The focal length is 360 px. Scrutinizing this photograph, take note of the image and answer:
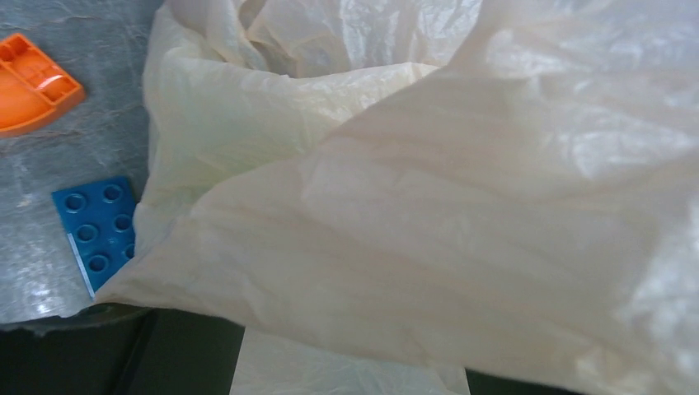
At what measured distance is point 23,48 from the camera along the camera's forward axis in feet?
0.538

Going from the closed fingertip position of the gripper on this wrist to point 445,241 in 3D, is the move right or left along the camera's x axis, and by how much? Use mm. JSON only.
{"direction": "right", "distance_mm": 22}

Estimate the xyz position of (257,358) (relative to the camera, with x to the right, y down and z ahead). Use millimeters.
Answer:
(-61, 100, 222)

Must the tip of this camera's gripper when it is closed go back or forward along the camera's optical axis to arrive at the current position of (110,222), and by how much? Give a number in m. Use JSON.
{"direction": "forward", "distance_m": 0.032}

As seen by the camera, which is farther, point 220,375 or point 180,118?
point 180,118

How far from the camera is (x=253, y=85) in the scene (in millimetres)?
152

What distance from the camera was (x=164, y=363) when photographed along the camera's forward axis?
7.5 cm

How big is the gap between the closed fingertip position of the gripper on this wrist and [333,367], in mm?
124

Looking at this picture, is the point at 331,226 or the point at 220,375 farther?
the point at 220,375

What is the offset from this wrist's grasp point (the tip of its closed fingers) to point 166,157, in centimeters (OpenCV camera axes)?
(-8.4, -3.7, 1.2)

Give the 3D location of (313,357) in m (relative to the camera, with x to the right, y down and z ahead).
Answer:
(-0.027, 0.103, 0.231)

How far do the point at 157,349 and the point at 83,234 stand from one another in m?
0.141

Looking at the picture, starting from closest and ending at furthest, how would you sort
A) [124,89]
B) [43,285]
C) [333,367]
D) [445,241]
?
1. [445,241]
2. [43,285]
3. [124,89]
4. [333,367]

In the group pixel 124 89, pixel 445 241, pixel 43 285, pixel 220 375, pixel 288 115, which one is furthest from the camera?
pixel 124 89

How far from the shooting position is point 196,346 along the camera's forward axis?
0.295ft

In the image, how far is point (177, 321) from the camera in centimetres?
8.1

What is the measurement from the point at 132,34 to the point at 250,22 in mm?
72

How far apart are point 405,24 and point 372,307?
171mm

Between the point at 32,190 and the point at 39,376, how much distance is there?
6.74 inches

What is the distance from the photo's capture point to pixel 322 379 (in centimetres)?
23.3

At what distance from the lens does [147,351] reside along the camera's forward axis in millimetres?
69

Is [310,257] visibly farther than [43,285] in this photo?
No

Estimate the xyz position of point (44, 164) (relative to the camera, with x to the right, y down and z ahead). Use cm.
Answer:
(-15.6, -1.8, 17.6)

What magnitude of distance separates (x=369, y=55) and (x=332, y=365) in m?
0.192

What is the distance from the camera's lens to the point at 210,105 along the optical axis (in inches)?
5.97

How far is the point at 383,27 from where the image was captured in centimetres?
19.4

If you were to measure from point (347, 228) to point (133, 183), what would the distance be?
16.6cm
